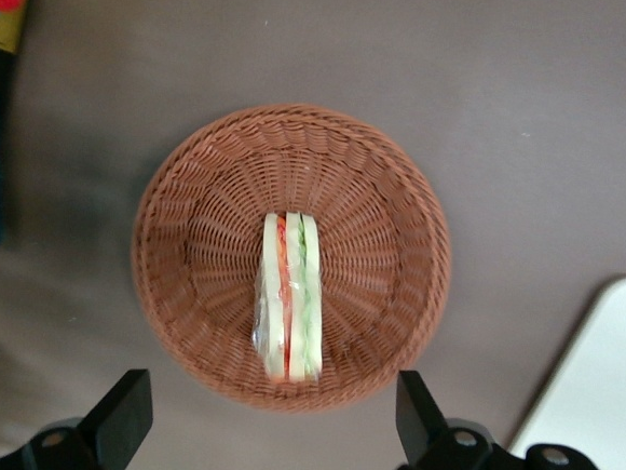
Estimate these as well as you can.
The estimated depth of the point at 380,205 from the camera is 41.4 cm.
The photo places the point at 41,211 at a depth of 43.9 cm.
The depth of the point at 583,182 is 40.7 cm.
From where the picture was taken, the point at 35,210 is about 43.9 cm away.
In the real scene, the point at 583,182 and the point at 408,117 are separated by 18.1 cm, point to point.
